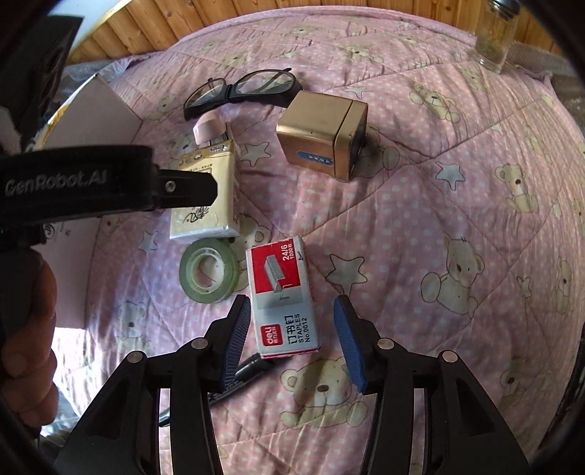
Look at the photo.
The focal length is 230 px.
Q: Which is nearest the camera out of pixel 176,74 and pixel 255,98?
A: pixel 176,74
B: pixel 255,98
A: B
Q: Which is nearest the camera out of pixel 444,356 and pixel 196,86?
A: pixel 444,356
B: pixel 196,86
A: A
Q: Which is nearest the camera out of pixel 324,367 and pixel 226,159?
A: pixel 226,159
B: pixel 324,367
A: B
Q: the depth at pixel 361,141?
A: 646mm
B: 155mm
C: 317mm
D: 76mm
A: B
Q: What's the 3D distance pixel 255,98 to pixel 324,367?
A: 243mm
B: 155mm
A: A
